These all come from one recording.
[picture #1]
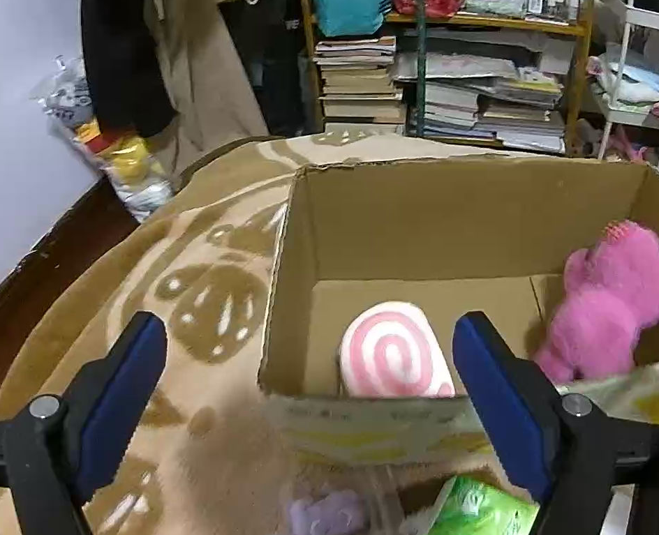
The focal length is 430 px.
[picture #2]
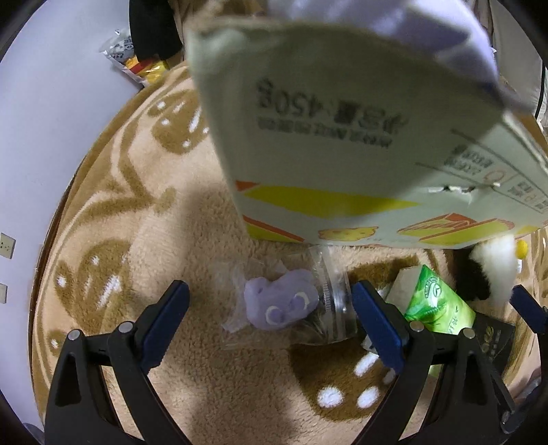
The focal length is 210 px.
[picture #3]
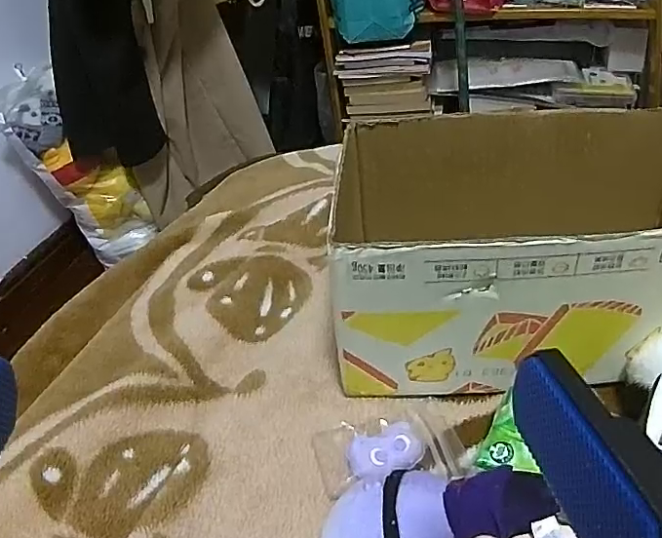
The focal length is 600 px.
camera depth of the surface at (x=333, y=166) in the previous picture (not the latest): 4.5 centimeters
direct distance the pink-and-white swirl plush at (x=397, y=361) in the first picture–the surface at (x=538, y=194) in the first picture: 14.1 centimeters
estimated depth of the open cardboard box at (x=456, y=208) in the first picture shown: 26.5 centimeters
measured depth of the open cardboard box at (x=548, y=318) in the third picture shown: 29.8 centimeters
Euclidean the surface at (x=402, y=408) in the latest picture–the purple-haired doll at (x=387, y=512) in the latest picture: 10.8 centimeters
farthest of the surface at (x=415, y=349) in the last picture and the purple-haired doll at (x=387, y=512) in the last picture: The surface at (x=415, y=349) in the last picture
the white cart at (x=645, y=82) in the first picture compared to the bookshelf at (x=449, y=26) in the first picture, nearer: The white cart
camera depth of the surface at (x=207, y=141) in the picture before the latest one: 16.1 centimeters
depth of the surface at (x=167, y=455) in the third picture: 34.9 centimeters
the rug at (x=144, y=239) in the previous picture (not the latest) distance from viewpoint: 12.9 centimeters
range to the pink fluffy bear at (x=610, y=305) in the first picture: 21.4 centimeters
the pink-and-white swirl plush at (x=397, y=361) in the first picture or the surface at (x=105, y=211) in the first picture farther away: The surface at (x=105, y=211) in the first picture
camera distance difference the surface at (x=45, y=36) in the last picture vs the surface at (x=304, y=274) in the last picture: 63.3 centimeters
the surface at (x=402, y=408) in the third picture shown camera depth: 34.3 centimeters
